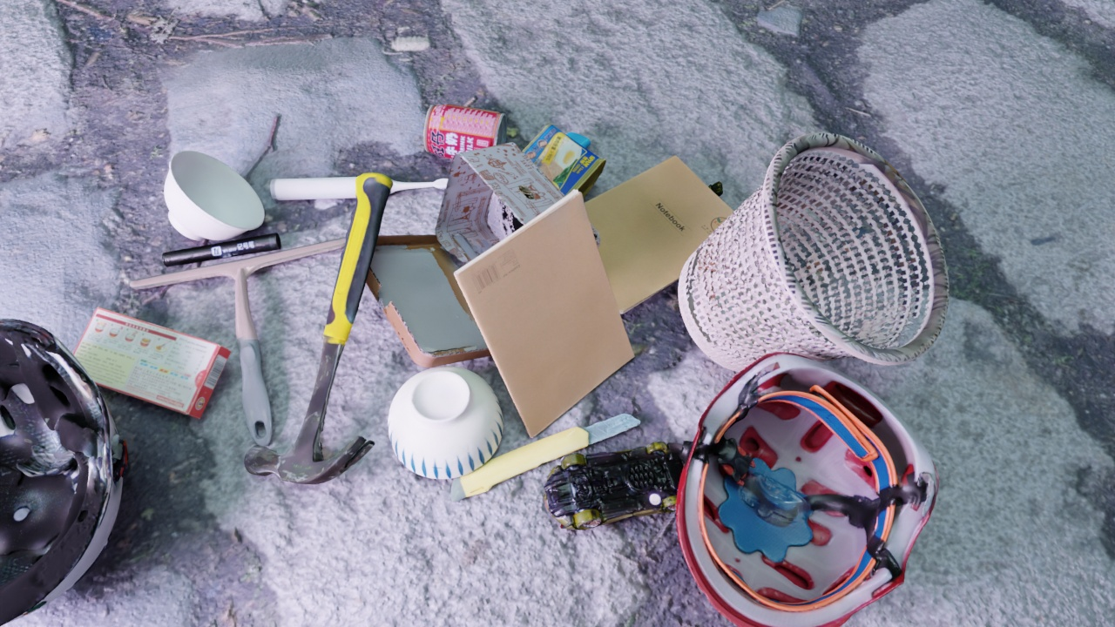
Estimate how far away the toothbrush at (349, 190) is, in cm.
98.3
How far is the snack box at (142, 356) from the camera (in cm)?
82.8
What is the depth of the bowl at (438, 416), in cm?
79.6
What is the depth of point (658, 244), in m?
0.927
